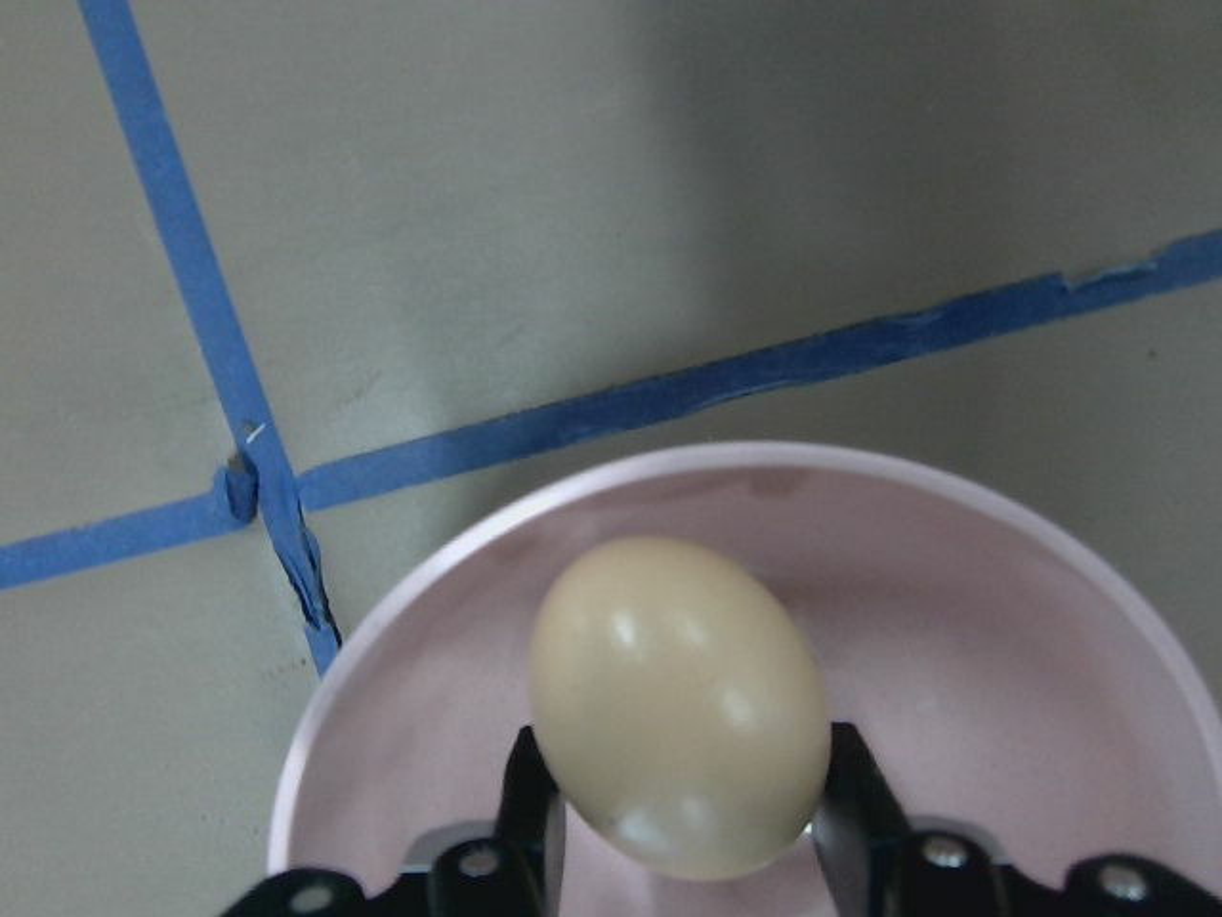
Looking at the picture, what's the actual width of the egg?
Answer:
4.8 cm
